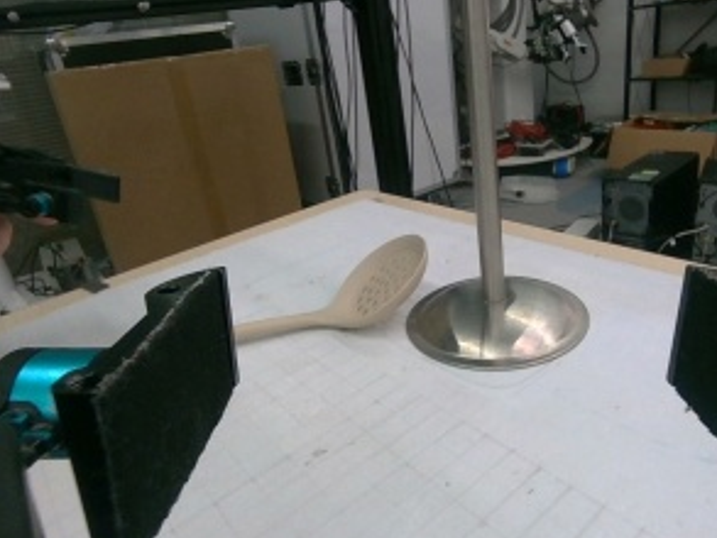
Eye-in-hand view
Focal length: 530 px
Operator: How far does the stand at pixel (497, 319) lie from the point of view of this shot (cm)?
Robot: It's 41.4 cm away.
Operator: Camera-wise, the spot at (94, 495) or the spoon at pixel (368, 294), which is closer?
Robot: The spot at (94, 495).
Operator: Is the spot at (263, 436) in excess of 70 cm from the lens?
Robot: No
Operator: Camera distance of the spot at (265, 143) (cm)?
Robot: It's 222.7 cm away.
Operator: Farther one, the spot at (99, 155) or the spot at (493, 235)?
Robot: The spot at (99, 155) sits farther back.
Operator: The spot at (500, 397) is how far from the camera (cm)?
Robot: It's 34.4 cm away.
